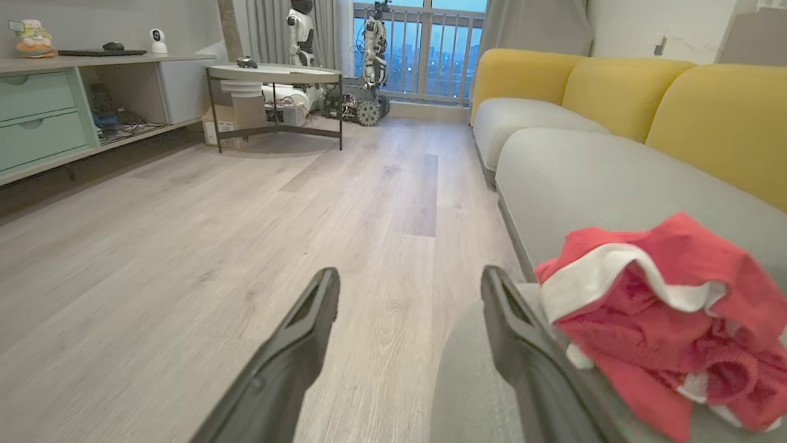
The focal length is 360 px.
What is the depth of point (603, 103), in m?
1.946
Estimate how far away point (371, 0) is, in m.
3.522
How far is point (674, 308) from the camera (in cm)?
27.7
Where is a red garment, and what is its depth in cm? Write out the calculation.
Position in the image: (653, 344)
Edges: (612, 384), (751, 258)
Apparent size = sqrt((751 - 612)**2 + (384 - 258)**2) = 188 px
Physical size ~ 13.9 cm
Depth = focal length * physical size / apparent size = 360 * 13.9 / 188 = 26.6 cm
